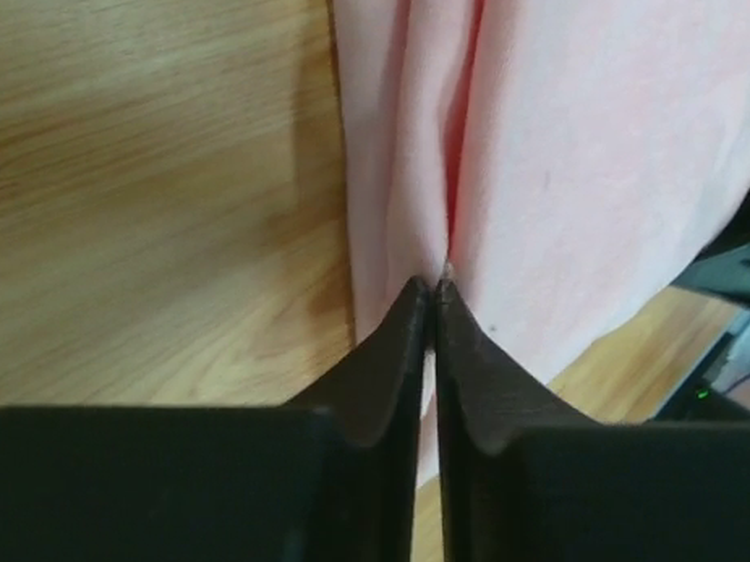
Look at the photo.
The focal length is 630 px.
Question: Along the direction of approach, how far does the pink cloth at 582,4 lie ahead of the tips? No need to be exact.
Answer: 57 mm

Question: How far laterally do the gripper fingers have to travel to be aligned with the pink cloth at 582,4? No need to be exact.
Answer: 37 mm right

